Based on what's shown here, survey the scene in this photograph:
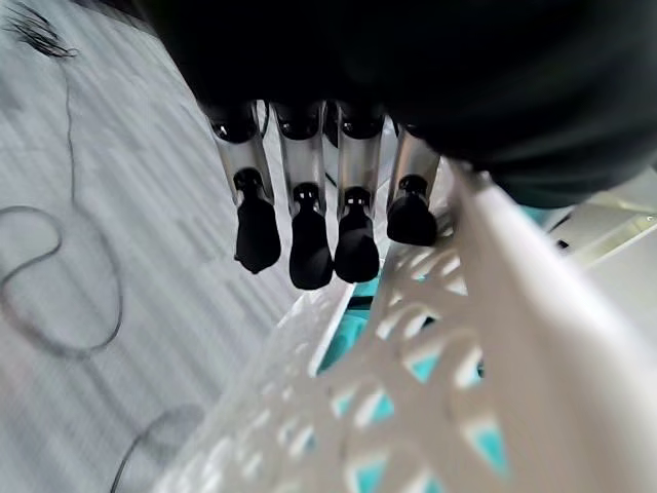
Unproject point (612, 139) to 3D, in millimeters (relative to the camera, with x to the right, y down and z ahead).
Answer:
(52, -24, 60)

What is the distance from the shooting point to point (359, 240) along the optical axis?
11.6cm

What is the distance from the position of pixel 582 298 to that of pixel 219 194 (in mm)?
1184

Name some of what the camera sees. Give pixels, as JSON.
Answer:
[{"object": "perforated wall", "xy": [411, 390]}]

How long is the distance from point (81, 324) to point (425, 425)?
2.446 feet

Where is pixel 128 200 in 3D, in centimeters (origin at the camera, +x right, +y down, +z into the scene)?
(-55.0, -17.3, 86.5)

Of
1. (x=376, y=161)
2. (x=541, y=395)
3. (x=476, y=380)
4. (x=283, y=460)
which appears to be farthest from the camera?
(x=283, y=460)

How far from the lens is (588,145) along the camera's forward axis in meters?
0.062

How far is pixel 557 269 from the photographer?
68 mm

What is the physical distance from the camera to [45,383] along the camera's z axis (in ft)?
1.766

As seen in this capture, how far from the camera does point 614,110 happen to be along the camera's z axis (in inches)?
2.49

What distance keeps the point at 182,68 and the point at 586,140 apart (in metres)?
0.085

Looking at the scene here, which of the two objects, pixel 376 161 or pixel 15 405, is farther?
pixel 15 405

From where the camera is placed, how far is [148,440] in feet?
1.943

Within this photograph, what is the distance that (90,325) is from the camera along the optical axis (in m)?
0.639

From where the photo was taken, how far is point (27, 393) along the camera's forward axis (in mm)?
513

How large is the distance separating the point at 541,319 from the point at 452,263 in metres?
0.048

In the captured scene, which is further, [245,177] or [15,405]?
[15,405]
